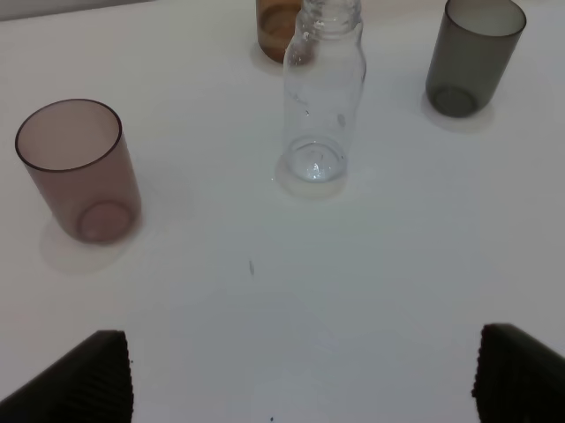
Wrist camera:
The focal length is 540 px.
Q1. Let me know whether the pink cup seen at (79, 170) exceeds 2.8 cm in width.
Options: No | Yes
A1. Yes

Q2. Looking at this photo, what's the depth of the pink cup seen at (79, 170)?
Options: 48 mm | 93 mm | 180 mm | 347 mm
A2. 347 mm

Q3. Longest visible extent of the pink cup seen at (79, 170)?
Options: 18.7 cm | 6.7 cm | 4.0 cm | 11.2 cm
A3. 11.2 cm

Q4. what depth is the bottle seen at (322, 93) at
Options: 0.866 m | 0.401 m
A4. 0.401 m

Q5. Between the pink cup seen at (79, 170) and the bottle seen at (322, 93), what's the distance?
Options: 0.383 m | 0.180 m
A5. 0.180 m

